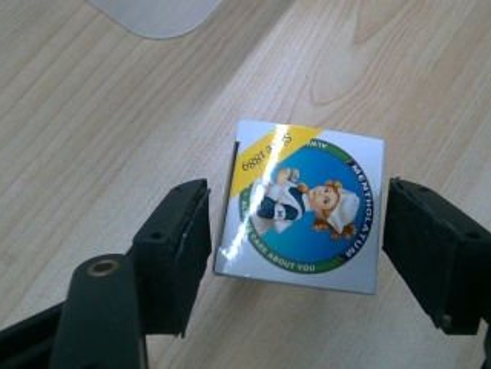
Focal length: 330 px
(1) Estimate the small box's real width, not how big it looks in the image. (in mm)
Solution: 39 mm or so.
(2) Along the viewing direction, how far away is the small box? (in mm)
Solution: Estimated at 97 mm.
